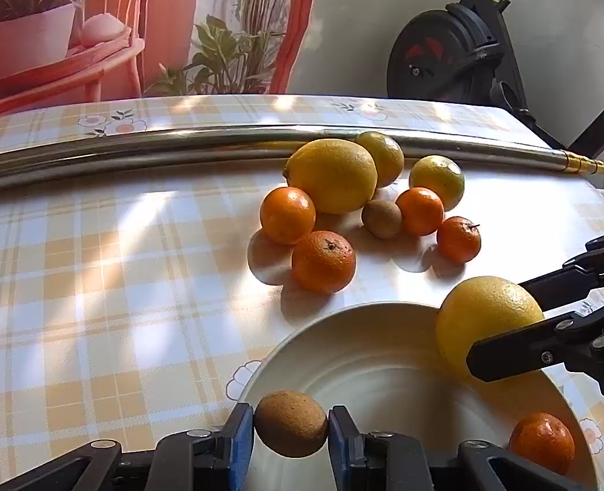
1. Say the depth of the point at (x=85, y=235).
~26 cm
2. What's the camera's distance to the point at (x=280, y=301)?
~25 cm
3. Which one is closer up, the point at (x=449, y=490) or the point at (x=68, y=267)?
the point at (x=449, y=490)
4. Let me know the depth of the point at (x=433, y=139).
~41 cm
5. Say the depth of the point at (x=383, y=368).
~22 cm
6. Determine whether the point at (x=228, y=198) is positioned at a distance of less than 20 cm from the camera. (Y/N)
N
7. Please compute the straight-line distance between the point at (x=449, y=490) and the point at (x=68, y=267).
~23 cm
